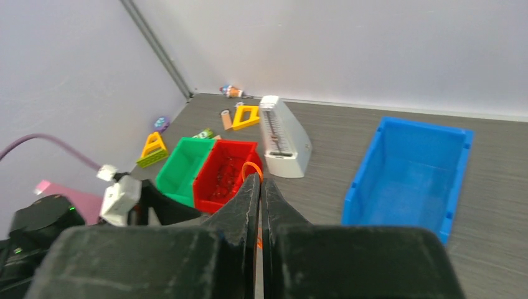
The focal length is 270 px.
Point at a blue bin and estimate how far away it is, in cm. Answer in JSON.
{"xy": [404, 191], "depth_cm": 53.9}
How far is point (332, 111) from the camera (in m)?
0.749
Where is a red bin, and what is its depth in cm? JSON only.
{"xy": [216, 184], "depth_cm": 70.3}
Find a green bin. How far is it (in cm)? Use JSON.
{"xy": [177, 175], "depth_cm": 73.9}
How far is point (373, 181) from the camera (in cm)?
54.7
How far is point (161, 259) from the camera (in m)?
0.032
